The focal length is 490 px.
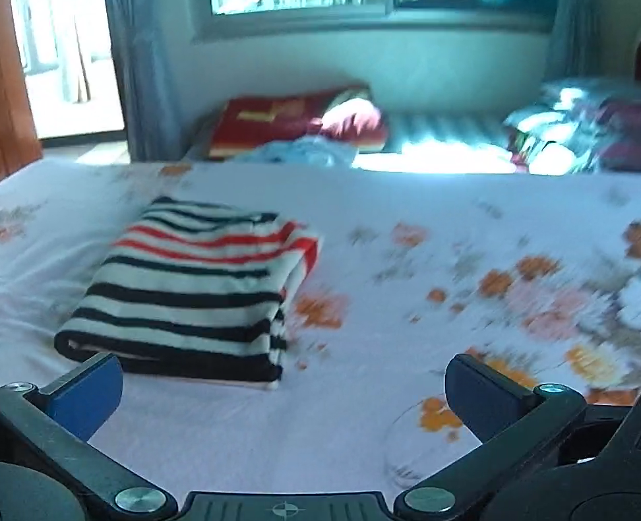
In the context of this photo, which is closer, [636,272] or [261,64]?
[636,272]

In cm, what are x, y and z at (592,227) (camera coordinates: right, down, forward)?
(38.5, -4.2, 62.0)

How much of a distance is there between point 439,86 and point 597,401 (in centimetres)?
188.9

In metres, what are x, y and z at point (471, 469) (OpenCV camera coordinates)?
(0.023, 0.031, 0.066)

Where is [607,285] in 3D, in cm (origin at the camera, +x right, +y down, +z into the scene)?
(33.5, 3.2, 50.6)

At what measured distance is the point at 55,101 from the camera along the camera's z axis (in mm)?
3552

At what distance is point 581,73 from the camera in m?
1.83

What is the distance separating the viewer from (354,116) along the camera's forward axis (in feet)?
5.59

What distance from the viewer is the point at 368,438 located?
36.9 cm

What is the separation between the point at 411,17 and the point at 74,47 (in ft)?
9.48

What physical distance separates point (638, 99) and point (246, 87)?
1583mm

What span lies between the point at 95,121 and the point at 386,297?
3.40m

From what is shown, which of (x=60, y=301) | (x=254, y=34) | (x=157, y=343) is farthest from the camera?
(x=254, y=34)

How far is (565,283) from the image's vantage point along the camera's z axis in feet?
1.70

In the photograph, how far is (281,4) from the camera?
2.02 meters

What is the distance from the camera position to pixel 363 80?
203.7 cm

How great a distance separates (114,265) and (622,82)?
5.298 feet

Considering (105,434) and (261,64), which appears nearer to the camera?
(105,434)

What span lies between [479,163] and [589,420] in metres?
1.60

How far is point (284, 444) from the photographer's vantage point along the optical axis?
0.37m

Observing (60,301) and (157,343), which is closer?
(157,343)

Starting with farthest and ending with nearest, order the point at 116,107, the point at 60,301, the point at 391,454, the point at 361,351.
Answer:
the point at 116,107 → the point at 60,301 → the point at 361,351 → the point at 391,454

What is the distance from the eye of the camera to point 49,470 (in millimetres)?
62
